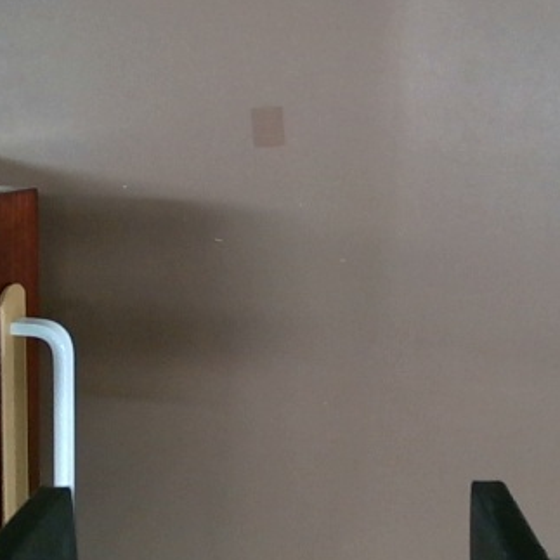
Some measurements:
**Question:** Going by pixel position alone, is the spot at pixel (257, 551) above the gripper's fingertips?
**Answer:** No.

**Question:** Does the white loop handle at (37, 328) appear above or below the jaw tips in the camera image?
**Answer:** The white loop handle at (37, 328) appears above the jaw tips in the camera image.

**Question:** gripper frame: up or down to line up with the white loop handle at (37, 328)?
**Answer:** For pointing at the white loop handle at (37, 328), the required vertical shift in the gripper's frame is down.

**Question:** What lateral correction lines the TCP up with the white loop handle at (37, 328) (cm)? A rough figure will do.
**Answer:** I need to move sideways to line up with the white loop handle at (37, 328), and the move is 14 cm left.

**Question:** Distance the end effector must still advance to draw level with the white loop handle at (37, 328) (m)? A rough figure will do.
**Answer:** Depth-wise, along the approach, the white loop handle at (37, 328) lies in front of the fingers by 0.21 m.

